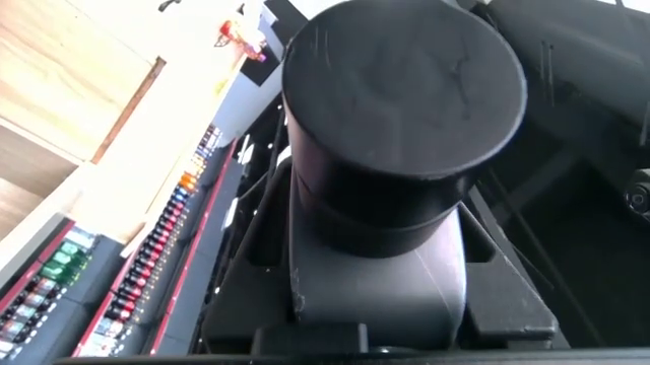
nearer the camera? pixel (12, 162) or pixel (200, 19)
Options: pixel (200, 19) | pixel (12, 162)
pixel (12, 162)
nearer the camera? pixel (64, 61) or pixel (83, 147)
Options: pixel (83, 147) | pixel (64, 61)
pixel (64, 61)
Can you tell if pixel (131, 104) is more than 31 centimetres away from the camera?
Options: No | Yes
Yes
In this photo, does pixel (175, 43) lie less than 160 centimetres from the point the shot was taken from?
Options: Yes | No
Yes
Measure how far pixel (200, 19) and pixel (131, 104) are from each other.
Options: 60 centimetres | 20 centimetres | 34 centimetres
34 centimetres
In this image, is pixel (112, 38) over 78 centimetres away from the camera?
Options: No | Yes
No
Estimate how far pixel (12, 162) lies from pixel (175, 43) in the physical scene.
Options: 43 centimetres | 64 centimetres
43 centimetres
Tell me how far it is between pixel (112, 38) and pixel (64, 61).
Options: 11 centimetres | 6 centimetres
11 centimetres
